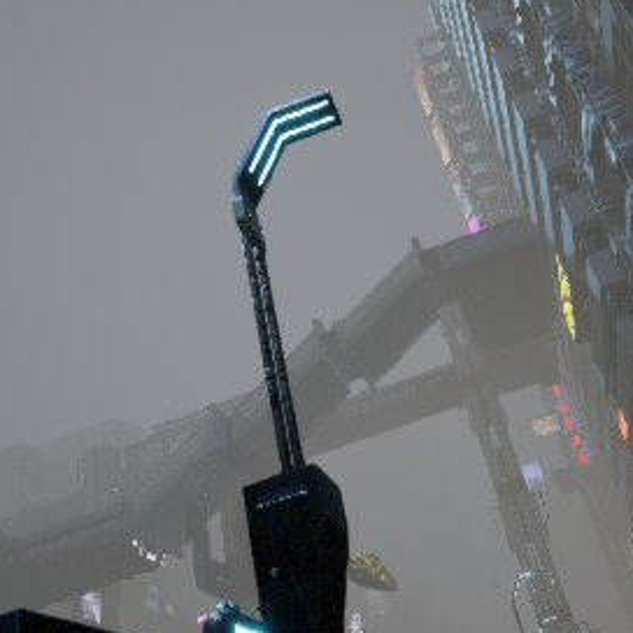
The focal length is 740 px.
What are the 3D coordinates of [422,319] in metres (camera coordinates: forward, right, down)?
(44.08, 6.56, 0.32)

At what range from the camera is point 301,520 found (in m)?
5.17

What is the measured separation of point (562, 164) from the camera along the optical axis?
1141 inches

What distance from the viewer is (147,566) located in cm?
4062

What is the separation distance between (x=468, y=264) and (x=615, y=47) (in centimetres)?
1619

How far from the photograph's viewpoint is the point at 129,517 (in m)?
39.2

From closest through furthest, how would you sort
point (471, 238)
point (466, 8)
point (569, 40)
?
point (569, 40) < point (466, 8) < point (471, 238)

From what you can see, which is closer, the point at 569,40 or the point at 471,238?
the point at 569,40

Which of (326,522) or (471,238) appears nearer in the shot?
(326,522)

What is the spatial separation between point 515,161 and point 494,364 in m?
23.2

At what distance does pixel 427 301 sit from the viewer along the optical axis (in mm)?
43391

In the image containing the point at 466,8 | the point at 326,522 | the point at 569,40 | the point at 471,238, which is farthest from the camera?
the point at 471,238

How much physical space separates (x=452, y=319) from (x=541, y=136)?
28.4 m

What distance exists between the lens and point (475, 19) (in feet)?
115

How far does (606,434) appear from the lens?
51.0 metres

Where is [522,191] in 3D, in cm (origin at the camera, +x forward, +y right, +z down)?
(3864, 1104, -647)

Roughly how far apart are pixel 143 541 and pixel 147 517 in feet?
4.10

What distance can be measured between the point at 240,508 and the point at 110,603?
63.7 ft

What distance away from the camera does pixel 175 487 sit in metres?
40.1

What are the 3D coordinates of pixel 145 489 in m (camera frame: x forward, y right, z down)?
(40.58, -8.64, 9.30)

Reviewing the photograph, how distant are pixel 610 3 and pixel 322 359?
2214 centimetres

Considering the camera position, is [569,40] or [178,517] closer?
[569,40]

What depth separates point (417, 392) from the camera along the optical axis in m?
57.9
